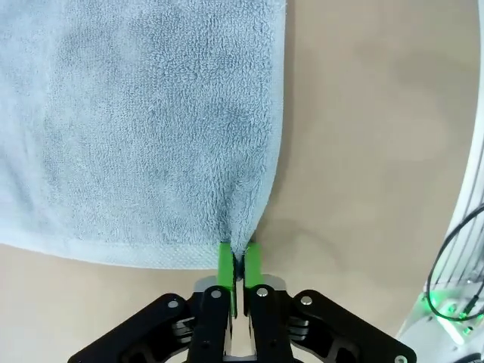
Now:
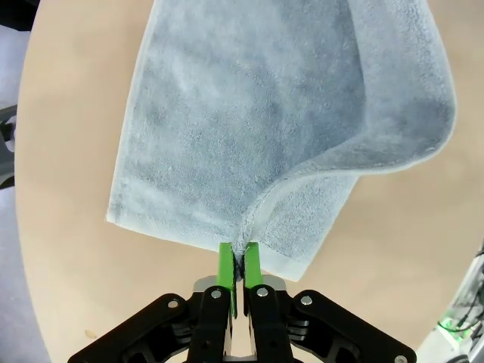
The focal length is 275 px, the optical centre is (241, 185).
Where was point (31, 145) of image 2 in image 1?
out of view
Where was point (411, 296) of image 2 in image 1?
hidden
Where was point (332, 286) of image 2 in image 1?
[128, 286]
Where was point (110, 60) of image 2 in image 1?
out of view
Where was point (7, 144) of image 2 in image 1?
out of view
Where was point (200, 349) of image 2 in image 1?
on the gripper
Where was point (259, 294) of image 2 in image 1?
on the gripper
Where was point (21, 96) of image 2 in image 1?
out of view
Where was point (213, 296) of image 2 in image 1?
on the gripper
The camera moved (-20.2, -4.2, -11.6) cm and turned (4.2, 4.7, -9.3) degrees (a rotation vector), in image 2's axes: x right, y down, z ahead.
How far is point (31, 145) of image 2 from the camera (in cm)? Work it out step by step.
In image 1: out of view, so can't triangulate
Depth ≈ 23.1 cm
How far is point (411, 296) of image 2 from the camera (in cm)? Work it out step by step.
In image 1: hidden, so can't triangulate
Depth ≈ 28.4 cm
